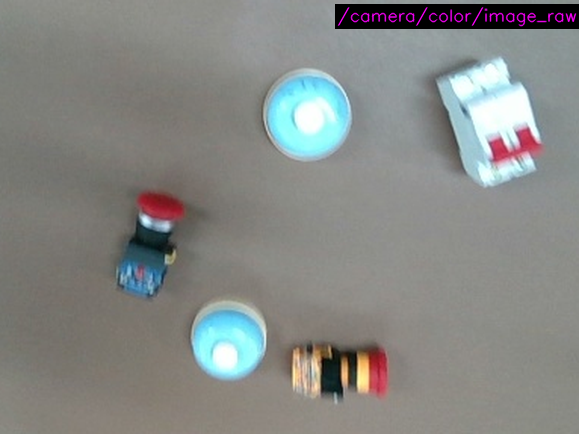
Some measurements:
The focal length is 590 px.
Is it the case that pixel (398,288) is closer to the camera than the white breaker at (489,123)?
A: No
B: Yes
A
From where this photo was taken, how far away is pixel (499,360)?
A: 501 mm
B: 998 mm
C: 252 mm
A
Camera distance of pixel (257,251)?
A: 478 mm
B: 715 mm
A
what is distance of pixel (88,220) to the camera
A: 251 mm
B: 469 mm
B
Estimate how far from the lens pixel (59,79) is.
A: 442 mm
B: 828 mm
A
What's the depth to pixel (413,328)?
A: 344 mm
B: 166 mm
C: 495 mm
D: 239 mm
C
